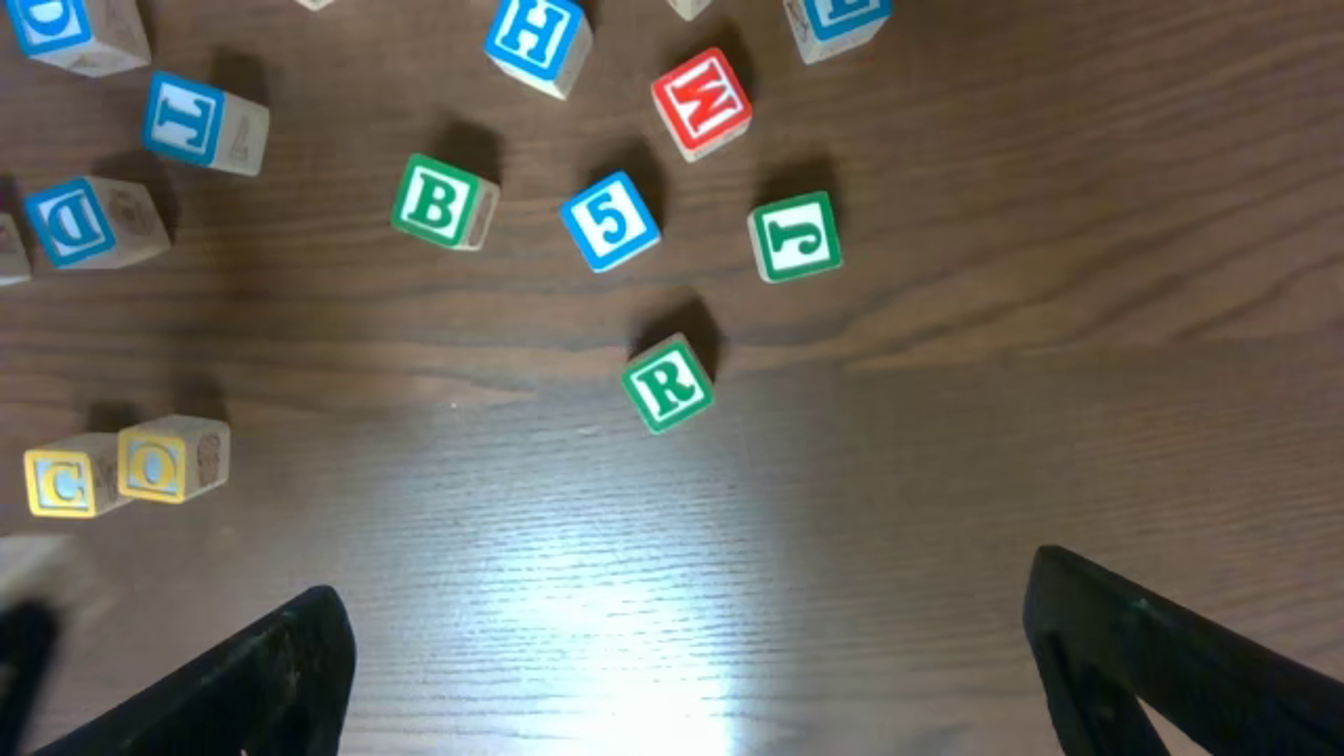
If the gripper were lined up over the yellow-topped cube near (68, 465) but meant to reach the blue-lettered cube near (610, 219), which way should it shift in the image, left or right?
right
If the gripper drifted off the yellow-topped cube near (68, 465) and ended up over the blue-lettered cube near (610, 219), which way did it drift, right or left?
right
